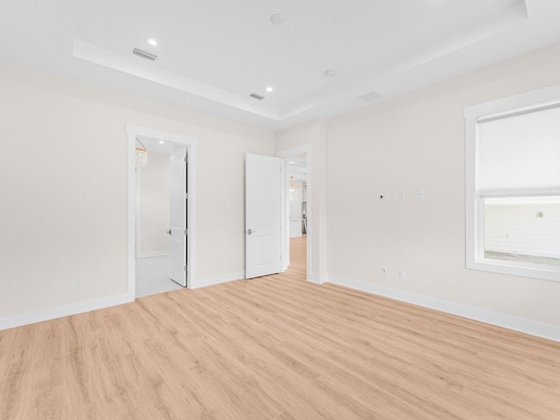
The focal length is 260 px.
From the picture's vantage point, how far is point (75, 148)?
11.7 feet

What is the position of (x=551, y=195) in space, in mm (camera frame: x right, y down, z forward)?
(2874, -151, 2611)

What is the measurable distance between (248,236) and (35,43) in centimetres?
368

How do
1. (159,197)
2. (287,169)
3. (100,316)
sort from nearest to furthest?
(100,316), (287,169), (159,197)

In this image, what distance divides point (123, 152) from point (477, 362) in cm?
478

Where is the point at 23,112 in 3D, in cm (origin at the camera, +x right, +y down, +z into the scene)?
(-295, -113, 327)

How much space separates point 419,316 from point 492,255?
1145 mm

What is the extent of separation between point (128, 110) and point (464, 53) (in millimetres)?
4344

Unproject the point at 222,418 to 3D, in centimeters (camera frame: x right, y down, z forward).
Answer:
(-36, 131, 171)

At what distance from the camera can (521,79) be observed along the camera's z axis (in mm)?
2722

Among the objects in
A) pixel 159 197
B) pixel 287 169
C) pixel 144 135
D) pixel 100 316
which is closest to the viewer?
pixel 100 316

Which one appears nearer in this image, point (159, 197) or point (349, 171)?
point (349, 171)

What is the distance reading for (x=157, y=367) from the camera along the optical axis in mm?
2293

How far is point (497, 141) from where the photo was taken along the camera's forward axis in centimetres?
296

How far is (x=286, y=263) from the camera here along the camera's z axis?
19.3 feet

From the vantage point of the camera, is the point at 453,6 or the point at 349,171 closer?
the point at 453,6

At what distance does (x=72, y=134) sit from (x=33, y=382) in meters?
2.77

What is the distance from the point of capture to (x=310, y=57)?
3191 millimetres

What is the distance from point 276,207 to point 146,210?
4.47 meters

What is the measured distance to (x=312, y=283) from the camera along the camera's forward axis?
4.75 meters

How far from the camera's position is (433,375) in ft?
6.64

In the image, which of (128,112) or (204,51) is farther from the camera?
(128,112)

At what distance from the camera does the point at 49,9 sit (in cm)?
237
